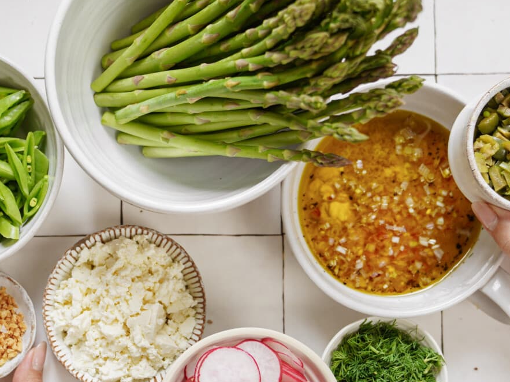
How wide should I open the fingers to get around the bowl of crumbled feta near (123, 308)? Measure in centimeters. 10.4 cm
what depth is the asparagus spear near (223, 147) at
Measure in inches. 20.5 in
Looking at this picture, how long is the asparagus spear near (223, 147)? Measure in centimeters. 14.2 cm
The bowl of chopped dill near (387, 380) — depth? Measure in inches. 24.0 in
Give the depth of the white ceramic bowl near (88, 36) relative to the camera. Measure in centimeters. 53.9 cm
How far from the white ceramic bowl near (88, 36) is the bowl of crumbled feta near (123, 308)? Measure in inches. 7.1 in
